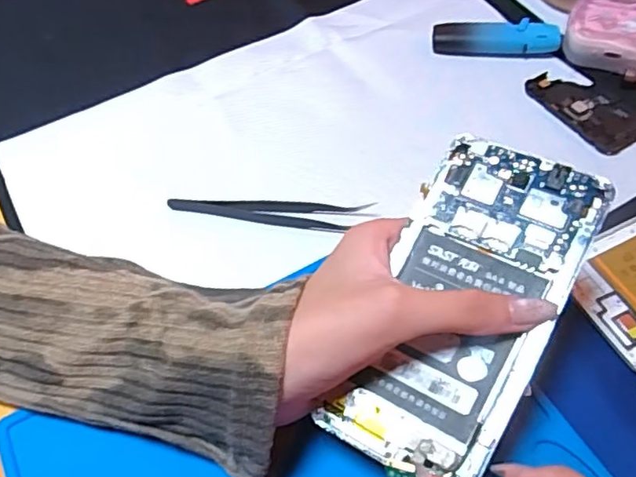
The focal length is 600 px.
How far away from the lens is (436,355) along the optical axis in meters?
0.241

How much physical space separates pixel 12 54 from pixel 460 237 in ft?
1.187

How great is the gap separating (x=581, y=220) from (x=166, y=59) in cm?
30.9

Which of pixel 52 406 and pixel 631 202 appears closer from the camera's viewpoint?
pixel 52 406

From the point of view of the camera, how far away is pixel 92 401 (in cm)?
26.4

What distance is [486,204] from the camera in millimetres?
257

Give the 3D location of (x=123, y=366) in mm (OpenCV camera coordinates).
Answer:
(-82, 55, 254)

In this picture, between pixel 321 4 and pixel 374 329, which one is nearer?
pixel 374 329

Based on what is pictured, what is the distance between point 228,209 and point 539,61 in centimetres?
23.2

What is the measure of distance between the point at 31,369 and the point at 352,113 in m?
0.245

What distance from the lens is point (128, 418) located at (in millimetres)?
258

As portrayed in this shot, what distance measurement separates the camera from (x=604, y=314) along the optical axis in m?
0.298

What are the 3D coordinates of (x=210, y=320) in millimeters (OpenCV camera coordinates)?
(-43, 33, 239)

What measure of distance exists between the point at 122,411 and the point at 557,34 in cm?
36.0

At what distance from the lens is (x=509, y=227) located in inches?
9.80

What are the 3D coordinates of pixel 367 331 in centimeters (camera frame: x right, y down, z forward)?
(1.8, 3.4, 22.1)

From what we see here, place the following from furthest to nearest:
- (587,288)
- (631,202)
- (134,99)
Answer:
(134,99)
(631,202)
(587,288)

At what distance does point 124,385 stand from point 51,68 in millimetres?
278

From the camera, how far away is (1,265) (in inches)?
10.60

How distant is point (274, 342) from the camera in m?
0.225

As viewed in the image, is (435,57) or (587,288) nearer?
(587,288)

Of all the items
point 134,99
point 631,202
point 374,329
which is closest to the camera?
point 374,329

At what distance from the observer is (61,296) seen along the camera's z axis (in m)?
0.259
